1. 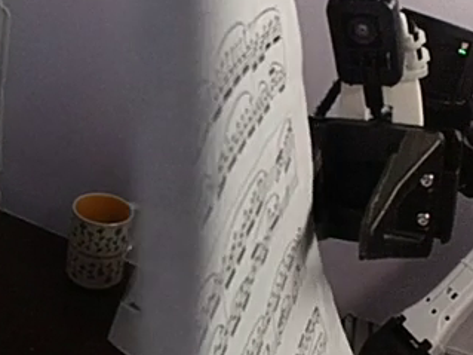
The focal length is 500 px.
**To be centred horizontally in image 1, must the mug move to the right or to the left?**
right

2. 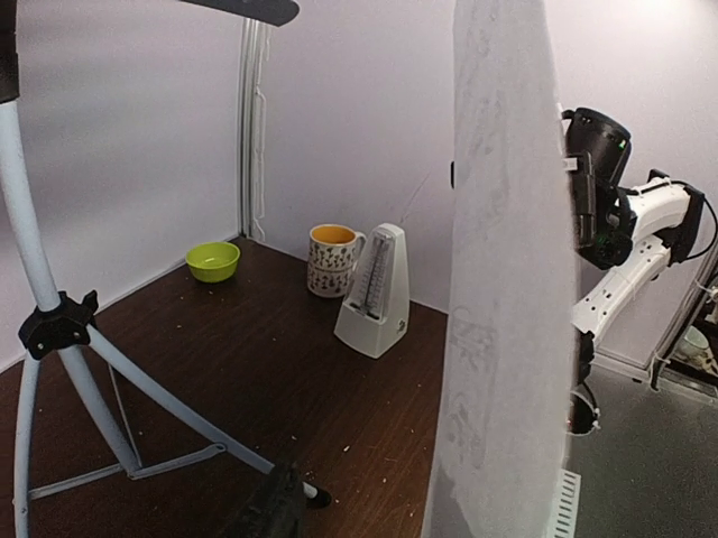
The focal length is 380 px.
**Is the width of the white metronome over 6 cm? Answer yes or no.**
Yes

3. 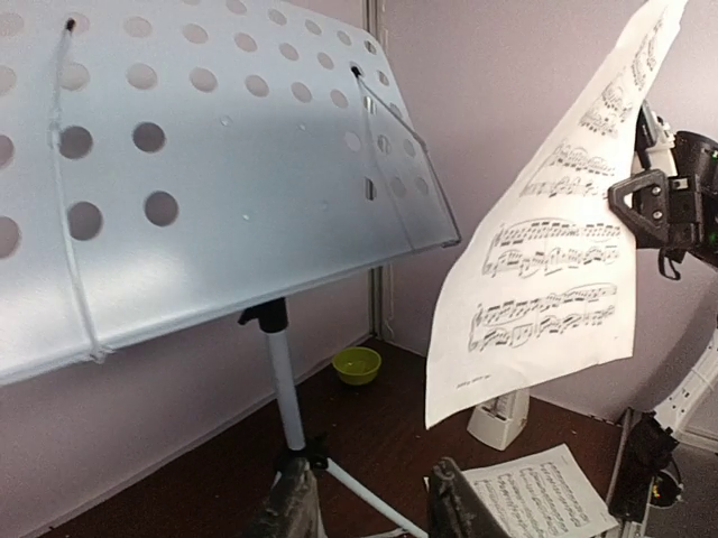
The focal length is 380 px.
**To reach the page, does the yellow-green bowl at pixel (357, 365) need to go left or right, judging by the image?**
right

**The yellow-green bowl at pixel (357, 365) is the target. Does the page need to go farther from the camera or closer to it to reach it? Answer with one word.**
farther

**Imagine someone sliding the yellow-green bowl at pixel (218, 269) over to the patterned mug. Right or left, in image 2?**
right

